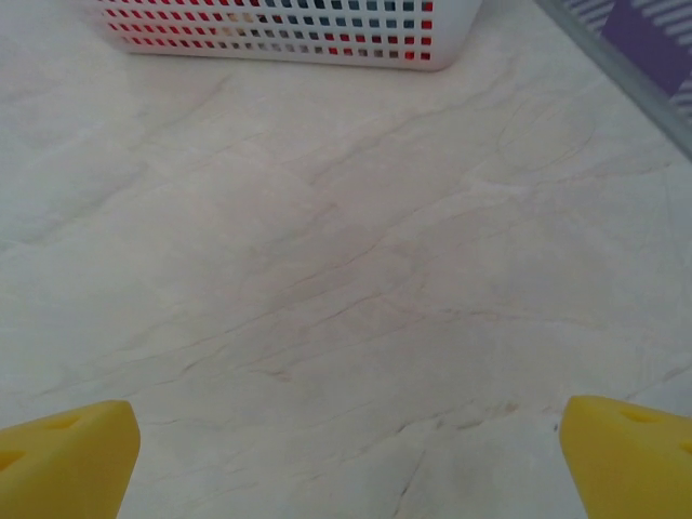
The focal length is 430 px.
Please report the distance between the lens and point (398, 473). (in cm)
The camera's distance to point (398, 473) comes out to 18.5 cm.
Assess if point (360, 303) is at a larger distance from the camera than point (421, 84).
No.
distance from camera to point (305, 155) (cm)?
The photo places point (305, 155) at a depth of 27.1 cm.
In this picture, how far from the camera is point (547, 315) (cm)?
Looking through the camera, point (547, 315) is about 20.9 cm away.
What's the distance to point (128, 434) from the camera position (cm)?
The camera sees point (128, 434) at a depth of 9.1 cm.
What's the camera depth reading for point (448, 247) (cm)?
The camera sees point (448, 247) at a depth of 23.1 cm.
